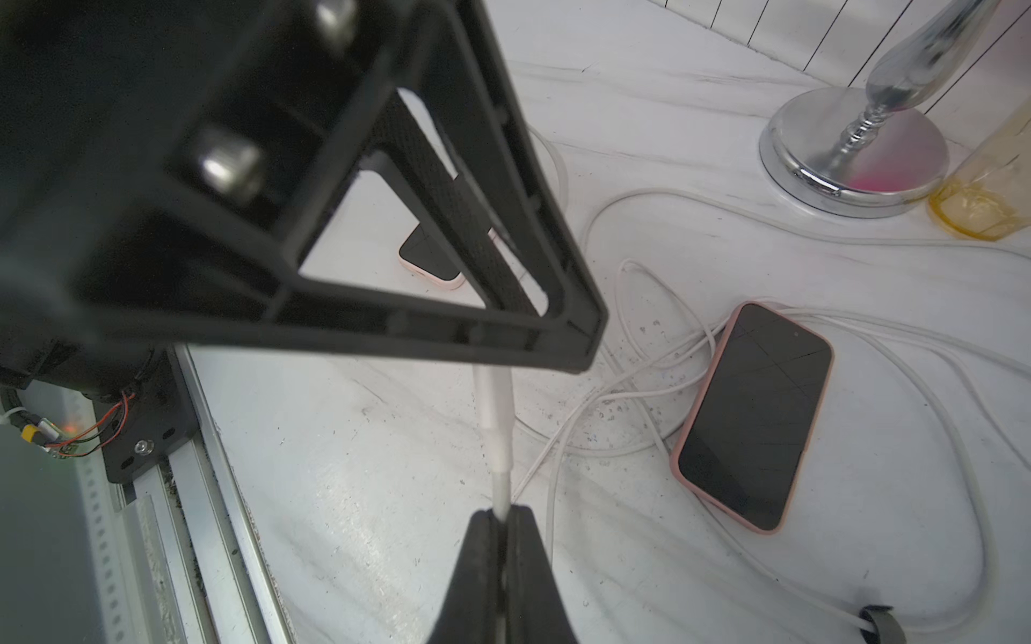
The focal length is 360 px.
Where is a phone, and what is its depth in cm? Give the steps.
Location: (746, 432)
Endpoints: (719, 507), (797, 323)
Span in the image = √((797 − 719)² + (507 − 323)²) = 200 px
True span ≈ 14.9 cm
Depth = focal length × true span / span in the image = 360 × 14.9 / 200 = 26.8 cm
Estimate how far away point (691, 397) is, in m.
0.281
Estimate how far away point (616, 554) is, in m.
0.243
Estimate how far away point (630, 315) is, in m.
0.315
